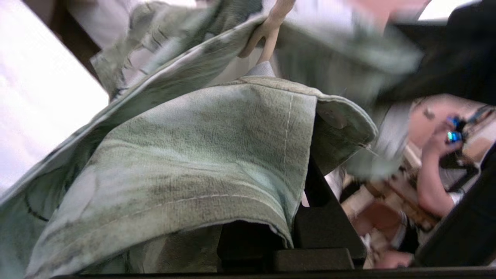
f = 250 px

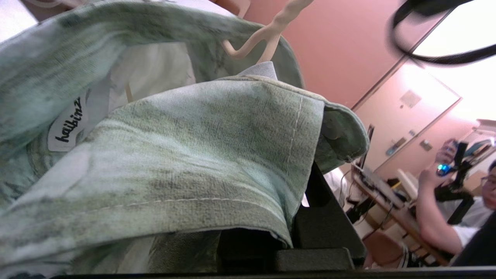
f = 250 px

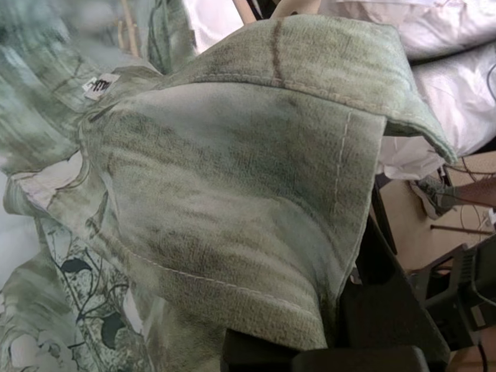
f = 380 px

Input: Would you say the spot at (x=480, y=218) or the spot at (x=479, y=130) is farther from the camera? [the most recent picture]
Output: the spot at (x=480, y=218)
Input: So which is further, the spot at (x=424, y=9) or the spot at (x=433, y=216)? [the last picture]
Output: the spot at (x=433, y=216)
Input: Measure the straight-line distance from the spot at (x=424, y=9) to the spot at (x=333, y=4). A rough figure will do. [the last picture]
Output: ~22 cm
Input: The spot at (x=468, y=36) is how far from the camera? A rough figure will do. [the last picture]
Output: ~89 cm
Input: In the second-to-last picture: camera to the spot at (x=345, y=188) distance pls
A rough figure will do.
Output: ~143 cm
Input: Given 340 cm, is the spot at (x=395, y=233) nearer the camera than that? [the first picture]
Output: yes
